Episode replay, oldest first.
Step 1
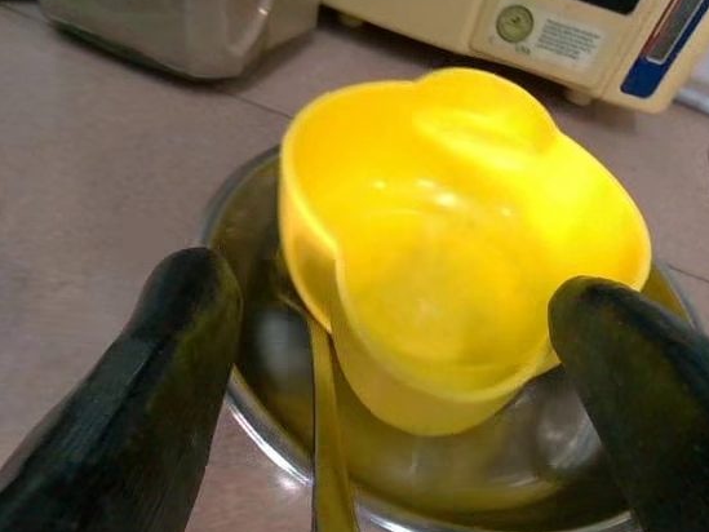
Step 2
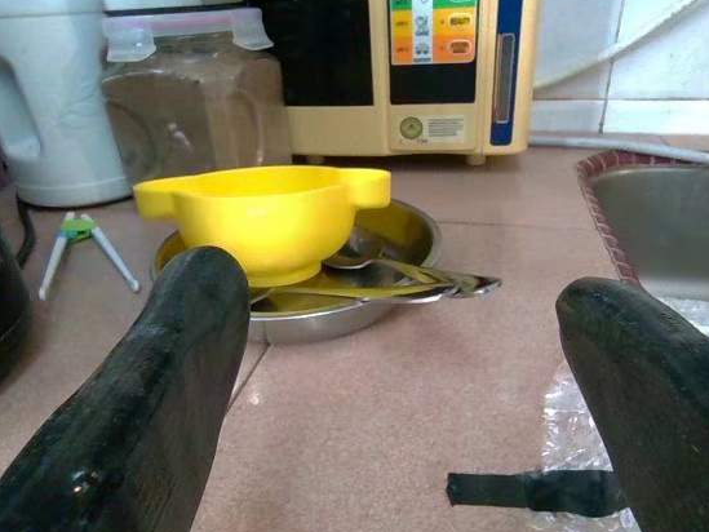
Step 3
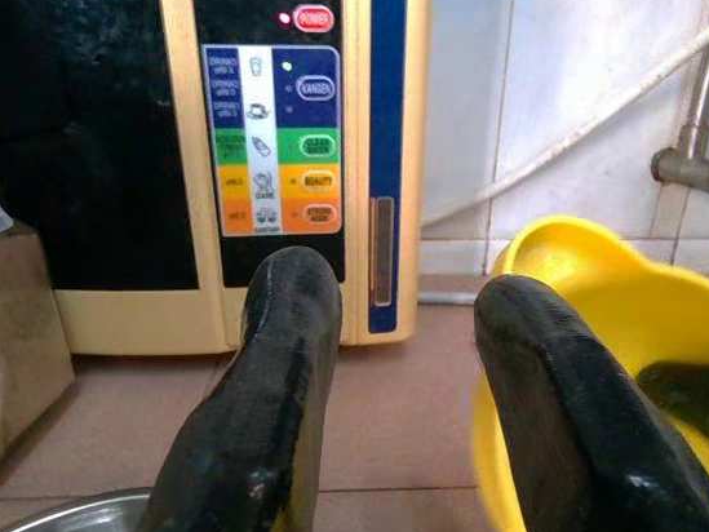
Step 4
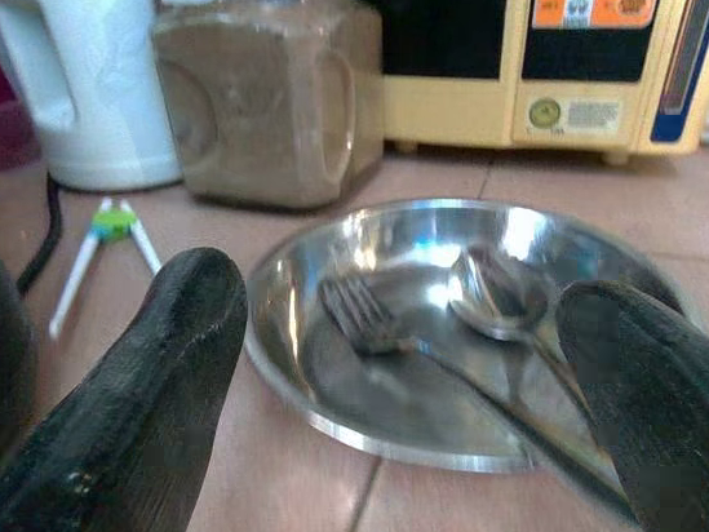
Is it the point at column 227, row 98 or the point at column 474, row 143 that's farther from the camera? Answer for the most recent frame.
point at column 474, row 143

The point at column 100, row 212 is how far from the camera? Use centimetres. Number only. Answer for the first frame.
19.4

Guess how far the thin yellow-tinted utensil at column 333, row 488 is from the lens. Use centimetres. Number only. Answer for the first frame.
9.7

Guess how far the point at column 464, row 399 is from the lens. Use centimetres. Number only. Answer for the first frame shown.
11.9

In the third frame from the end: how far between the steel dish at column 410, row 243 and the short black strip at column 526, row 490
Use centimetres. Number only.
17.4

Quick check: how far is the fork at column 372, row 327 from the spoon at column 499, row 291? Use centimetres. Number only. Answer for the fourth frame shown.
5.6

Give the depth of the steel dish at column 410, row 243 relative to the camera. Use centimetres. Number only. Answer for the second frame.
32.1

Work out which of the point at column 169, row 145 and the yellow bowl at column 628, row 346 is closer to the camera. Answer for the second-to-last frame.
yellow bowl at column 628, row 346

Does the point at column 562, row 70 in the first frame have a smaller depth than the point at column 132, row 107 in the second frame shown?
Yes.

